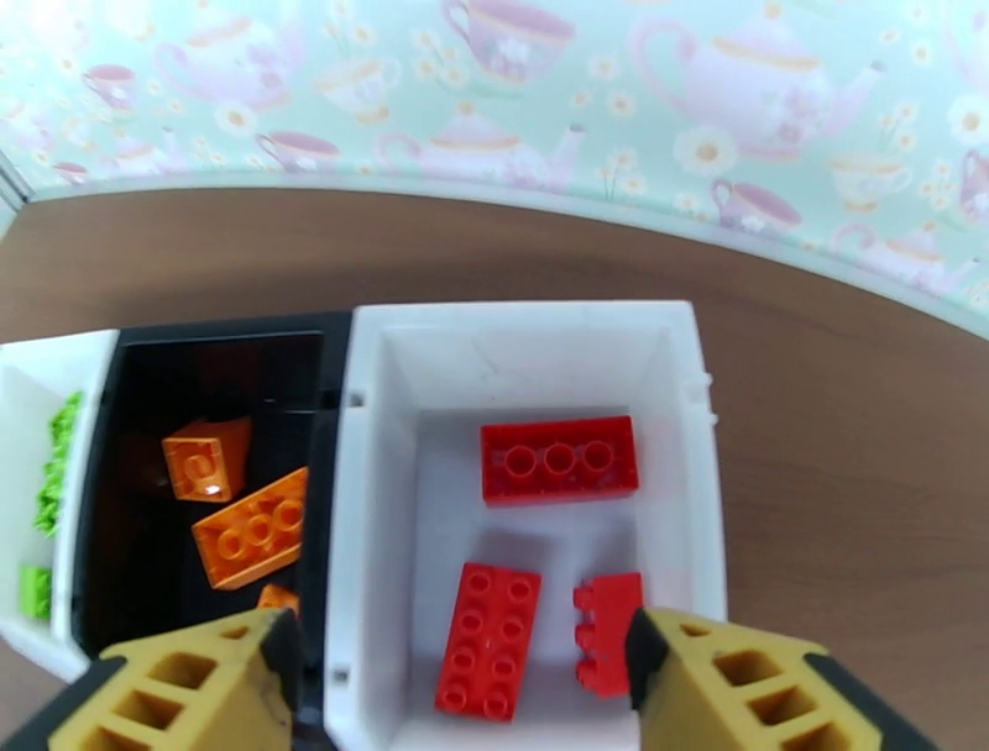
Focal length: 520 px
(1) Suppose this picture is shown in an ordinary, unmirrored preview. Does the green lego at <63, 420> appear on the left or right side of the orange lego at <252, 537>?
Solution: Left
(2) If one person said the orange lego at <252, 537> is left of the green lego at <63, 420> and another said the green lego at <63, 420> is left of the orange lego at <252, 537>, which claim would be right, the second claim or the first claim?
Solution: The second claim
